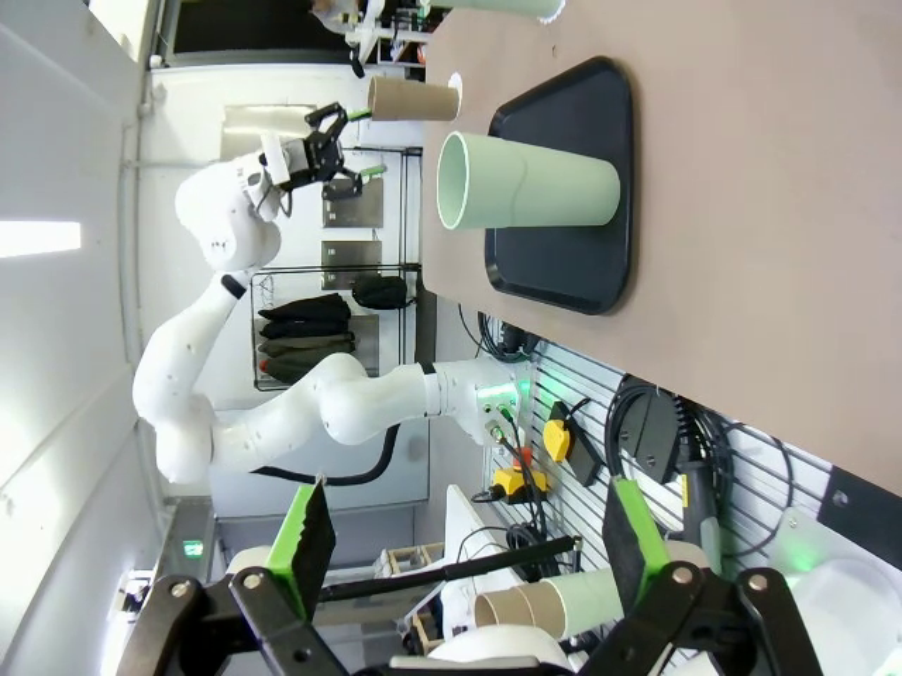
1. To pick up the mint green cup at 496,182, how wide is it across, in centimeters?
approximately 7.3 cm
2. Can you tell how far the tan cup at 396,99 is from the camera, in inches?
approximately 32.2 in
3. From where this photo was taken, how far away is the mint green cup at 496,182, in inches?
approximately 15.9 in
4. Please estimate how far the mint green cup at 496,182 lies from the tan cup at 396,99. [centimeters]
approximately 52.9 cm
